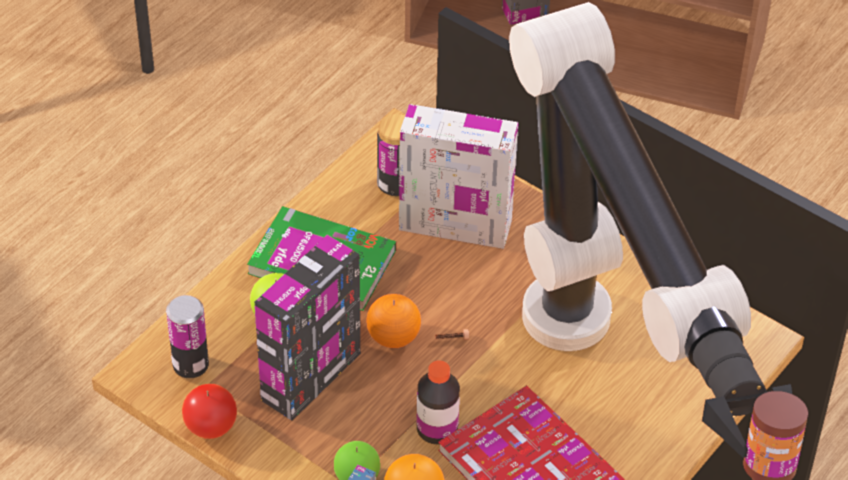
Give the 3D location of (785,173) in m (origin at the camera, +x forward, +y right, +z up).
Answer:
(4.576, 0.765, 0.141)

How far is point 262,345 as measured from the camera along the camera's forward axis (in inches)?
118.78

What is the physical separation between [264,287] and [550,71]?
22.95 inches

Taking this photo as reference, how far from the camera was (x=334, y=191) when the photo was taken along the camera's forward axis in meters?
3.399

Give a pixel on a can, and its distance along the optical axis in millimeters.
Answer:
(187, 336), 3070 millimeters

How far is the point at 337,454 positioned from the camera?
3.005m

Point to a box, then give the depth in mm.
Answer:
(457, 175), 3225 mm

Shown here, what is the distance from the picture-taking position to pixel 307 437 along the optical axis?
3081 millimetres

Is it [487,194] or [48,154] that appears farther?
[48,154]

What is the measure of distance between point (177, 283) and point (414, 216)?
45.23 inches

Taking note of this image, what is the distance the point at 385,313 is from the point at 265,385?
0.206 m

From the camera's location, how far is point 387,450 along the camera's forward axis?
3.069 meters

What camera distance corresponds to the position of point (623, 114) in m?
2.886

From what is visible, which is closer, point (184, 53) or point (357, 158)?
point (357, 158)

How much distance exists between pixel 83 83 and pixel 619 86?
1171 mm

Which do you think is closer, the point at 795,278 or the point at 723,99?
the point at 795,278

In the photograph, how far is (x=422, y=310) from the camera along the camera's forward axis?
324.0 centimetres

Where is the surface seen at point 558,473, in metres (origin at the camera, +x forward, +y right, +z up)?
(3.022, 0.188, -0.326)

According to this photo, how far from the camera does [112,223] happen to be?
4.455 metres
